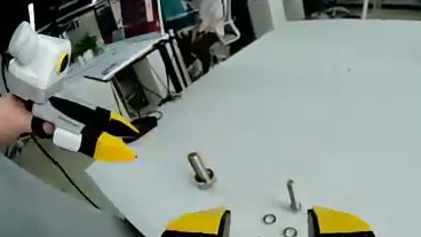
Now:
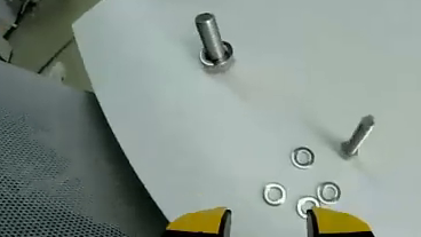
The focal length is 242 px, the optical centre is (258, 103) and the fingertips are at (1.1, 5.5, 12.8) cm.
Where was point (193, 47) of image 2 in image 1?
[188, 176]
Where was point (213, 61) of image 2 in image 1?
[203, 181]
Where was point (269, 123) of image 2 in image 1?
[245, 207]
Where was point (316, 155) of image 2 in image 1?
[276, 216]
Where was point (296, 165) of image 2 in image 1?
[266, 224]
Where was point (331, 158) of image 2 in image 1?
[286, 215]
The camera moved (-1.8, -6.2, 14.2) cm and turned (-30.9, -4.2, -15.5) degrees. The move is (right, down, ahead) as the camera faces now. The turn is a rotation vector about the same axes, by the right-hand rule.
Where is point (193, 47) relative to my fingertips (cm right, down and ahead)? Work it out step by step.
Match in image 1: (188, 176)
Lens distortion: too large to triangulate
Depth ~ 28.2 cm
Right of the camera ~ -7.8 cm
Down from the camera ~ -6.8 cm
Offset = (right, down, depth) - fingertips = (-7.8, -6.8, 28.2) - (1.1, 5.5, 12.8) = (-8.9, -12.3, 15.4) cm
Between the fingers? no
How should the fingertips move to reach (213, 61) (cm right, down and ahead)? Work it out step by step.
Match in image 1: (203, 181)
Lens distortion: too large to triangulate
Depth ~ 24.3 cm
Right of the camera = (x - centre x) * depth / focal length = (213 - 258) * 24.3 / 242 = -4.5 cm
Down from the camera = (y - centre y) * depth / focal length = (61 - 103) * 24.3 / 242 = -4.2 cm
Offset = (right, down, depth) - fingertips = (-4.5, -4.2, 24.3) - (1.1, 5.5, 12.8) = (-5.6, -9.7, 11.5) cm
Between the fingers? no
